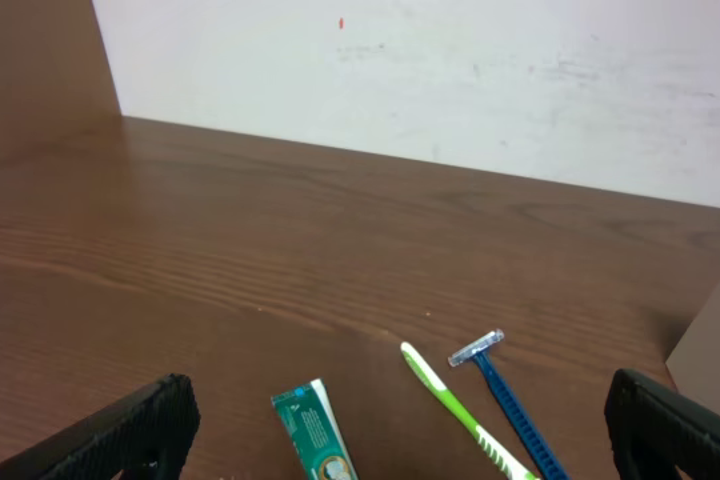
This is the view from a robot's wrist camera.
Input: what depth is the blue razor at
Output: 25.2 centimetres
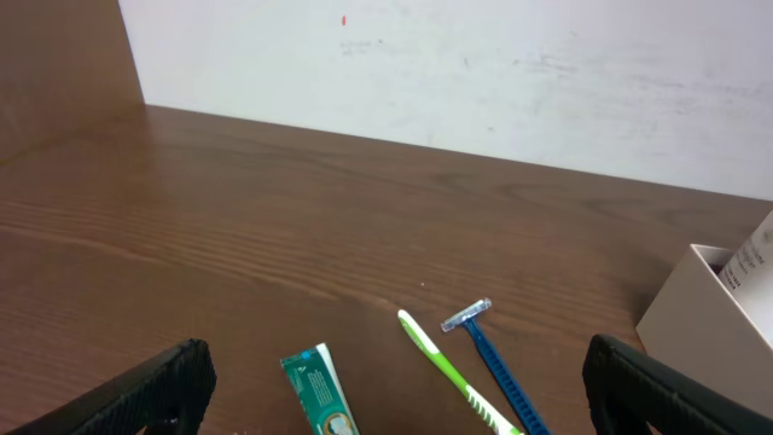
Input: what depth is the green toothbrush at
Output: 24.5 centimetres
